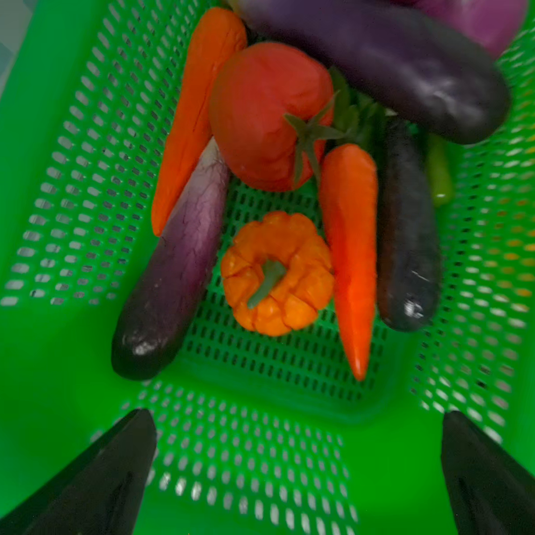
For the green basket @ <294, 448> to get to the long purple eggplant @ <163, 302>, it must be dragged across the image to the left.
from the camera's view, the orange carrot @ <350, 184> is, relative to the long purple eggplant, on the right.
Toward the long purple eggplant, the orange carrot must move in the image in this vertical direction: down.
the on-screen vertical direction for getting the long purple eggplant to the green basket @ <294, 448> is down
